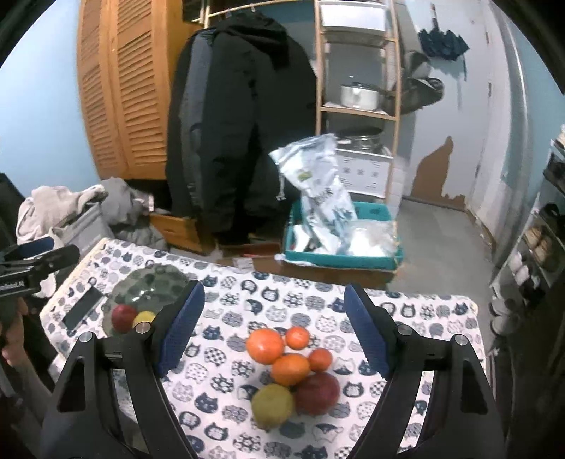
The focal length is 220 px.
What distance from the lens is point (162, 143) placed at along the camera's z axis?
2.501 ft

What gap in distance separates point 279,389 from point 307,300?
8.06 inches

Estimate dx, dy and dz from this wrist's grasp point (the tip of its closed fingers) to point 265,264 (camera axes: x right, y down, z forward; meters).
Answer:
(-0.030, 0.106, 0.736)

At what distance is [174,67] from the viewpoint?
1.892 ft

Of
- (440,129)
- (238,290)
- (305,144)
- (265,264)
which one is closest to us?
(238,290)

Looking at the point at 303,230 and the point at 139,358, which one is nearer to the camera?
the point at 139,358

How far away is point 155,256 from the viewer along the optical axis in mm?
561

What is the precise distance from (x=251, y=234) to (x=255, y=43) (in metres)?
0.824

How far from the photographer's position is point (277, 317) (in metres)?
0.418

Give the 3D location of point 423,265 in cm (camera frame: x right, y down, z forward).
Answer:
(82.1, 20.1, 97.5)

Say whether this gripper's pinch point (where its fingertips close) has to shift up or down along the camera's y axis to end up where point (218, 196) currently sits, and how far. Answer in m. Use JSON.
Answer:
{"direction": "up", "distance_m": 0.140}

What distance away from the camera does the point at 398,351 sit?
0.063 metres

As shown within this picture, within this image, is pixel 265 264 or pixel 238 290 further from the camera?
pixel 265 264

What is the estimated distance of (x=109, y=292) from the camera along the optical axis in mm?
470

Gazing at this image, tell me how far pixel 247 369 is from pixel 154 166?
879 mm

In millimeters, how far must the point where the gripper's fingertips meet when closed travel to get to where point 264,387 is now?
260

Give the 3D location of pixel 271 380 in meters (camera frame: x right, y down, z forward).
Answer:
(-0.003, 0.266, 0.314)

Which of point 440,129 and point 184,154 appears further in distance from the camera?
point 440,129

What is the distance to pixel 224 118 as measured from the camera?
568 millimetres

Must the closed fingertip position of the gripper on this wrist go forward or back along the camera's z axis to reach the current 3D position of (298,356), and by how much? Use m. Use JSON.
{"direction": "forward", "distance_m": 0.176}

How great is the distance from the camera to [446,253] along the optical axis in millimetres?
1014

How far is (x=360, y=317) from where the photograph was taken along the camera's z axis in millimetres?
92

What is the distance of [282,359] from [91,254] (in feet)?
2.307

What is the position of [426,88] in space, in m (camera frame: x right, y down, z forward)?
(0.546, -0.496, 0.507)

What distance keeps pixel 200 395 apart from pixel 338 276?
1.602 ft

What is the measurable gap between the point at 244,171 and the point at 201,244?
19.77 inches

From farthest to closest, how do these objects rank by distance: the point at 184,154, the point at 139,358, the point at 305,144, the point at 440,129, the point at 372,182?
1. the point at 440,129
2. the point at 372,182
3. the point at 184,154
4. the point at 305,144
5. the point at 139,358
